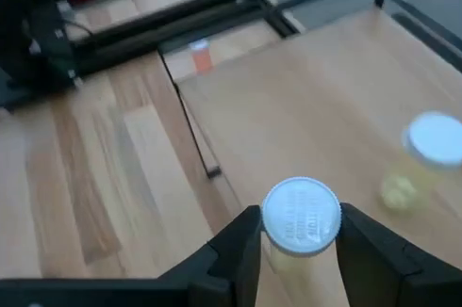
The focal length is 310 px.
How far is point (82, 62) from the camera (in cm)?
45.4
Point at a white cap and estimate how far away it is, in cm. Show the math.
Position in the image: (302, 206)
Endpoints: (262, 216), (340, 216)
Size in the image = 340 - 262 = 78 px
True size ≈ 2.5 cm
Depth = focal length × true size / size in the image = 310 × 2.5 / 78 = 9.9 cm
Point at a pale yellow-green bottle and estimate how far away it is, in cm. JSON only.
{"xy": [437, 142], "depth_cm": 12.8}
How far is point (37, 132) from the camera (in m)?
0.412
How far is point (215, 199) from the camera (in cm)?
35.0
